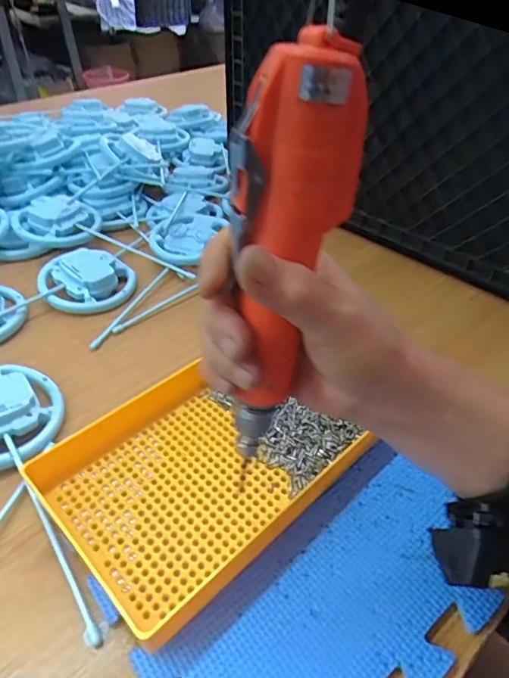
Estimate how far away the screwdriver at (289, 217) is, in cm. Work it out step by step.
Edges: (307, 26), (246, 463)
Physical span across the view ≈ 20.3 cm
Span in pixels = √((307 - 246)² + (463 - 26)²) = 441 px
Focal length ≈ 490 px
Distance = focal length · physical span / span in pixels = 490 · 20.3 / 441 = 22.6 cm
